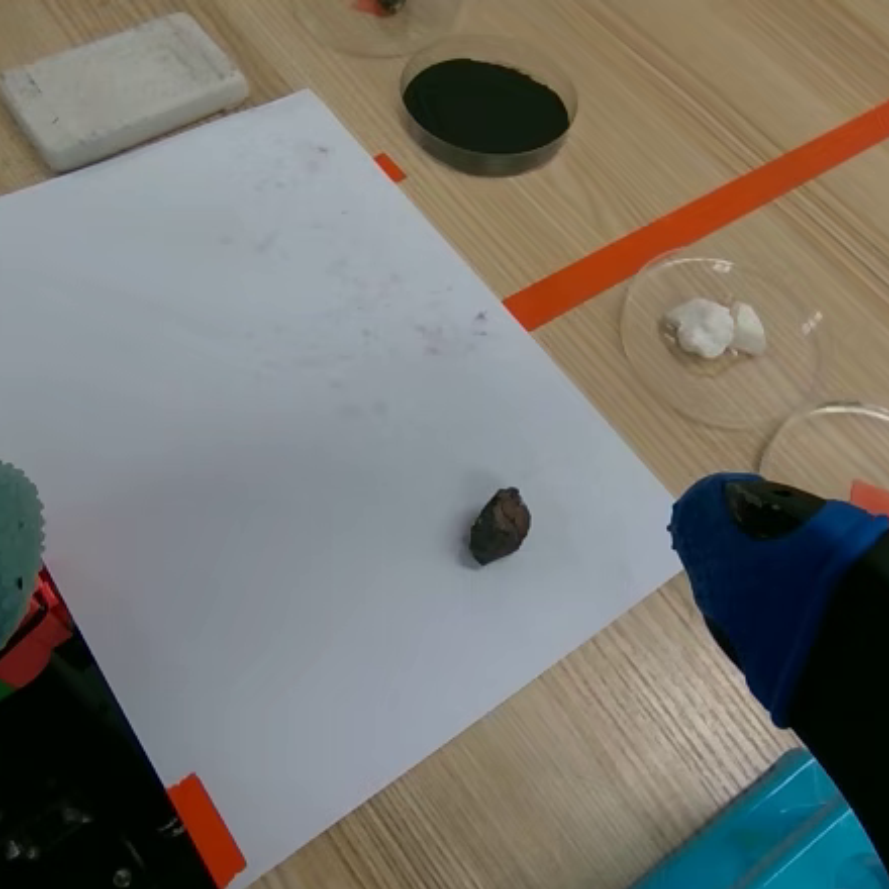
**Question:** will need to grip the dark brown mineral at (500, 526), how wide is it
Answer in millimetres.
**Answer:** 18

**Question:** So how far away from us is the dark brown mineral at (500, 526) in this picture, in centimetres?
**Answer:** 27.8

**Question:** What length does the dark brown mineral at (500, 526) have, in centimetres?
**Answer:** 2.6

